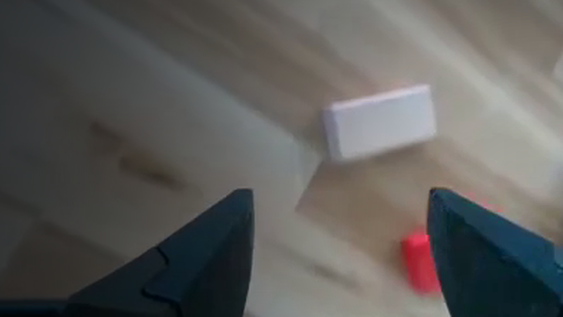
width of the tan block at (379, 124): 1.2 inches
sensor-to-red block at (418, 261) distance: 10.1 inches
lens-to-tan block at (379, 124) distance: 9.8 inches
